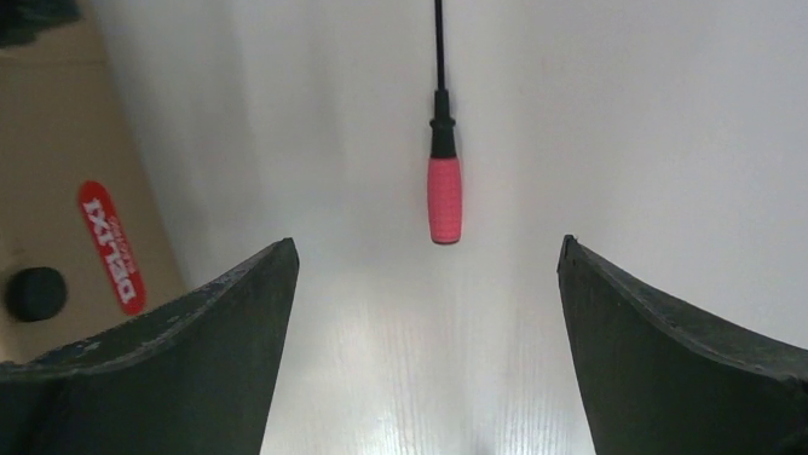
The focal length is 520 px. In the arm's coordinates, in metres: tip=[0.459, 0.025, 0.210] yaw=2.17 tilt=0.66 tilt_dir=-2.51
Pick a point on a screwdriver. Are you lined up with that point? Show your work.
Screwdriver: pixel (444, 162)
Going straight down, the gripper lands at: (437, 150)
Gap right in the picture ≈ 0.004 m
Gap up in the picture ≈ -0.006 m
Picture right, in the arm's axes = (cos(yaw), sin(yaw)) = (cos(2.17), sin(2.17)) = (-0.564, 0.826)
Picture up, in the arm's axes = (-sin(yaw), cos(yaw)) = (-0.826, -0.564)
Move = gap right * picture right + gap up * picture up = 0.004 * (-0.564, 0.826) + (-0.006) * (-0.826, -0.564) = (0.003, 0.007) m
Target = tip + move = (0.459, 0.025) + (0.003, 0.007) = (0.462, 0.032) m
Length of the move = sqrt(0.003^2 + 0.007^2) = 0.008 m
Lined up (within 0.02 m)? 0.008 < 0.02, so yes
